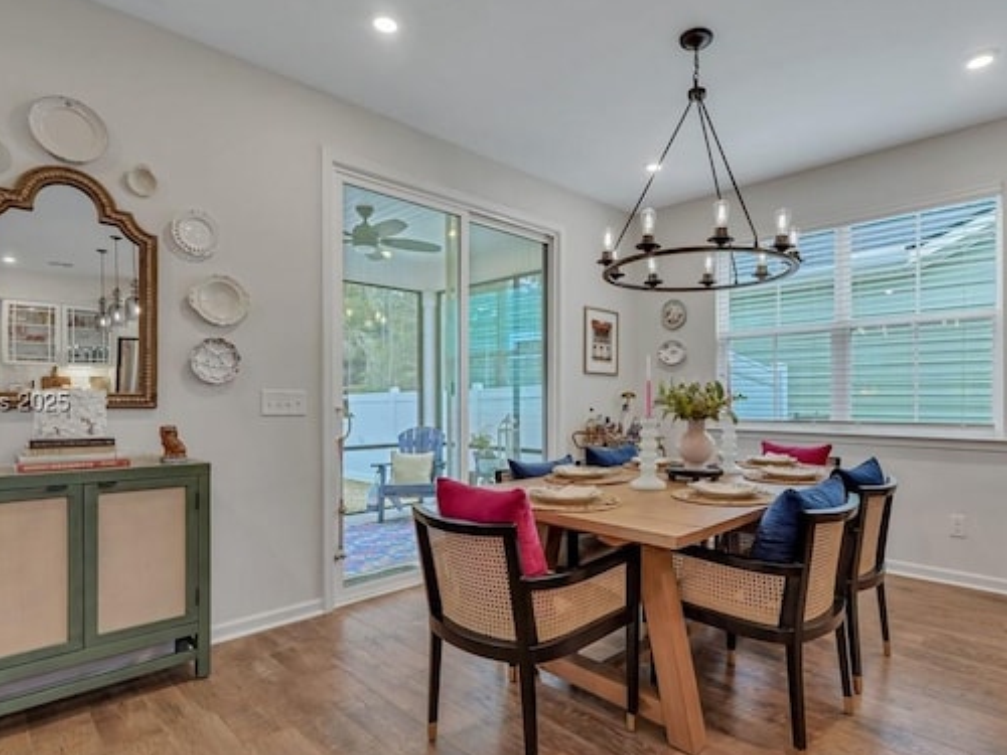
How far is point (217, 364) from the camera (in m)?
2.770
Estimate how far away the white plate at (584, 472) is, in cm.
285.7
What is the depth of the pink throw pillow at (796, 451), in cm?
335.4
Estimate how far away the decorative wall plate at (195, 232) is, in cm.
270.5
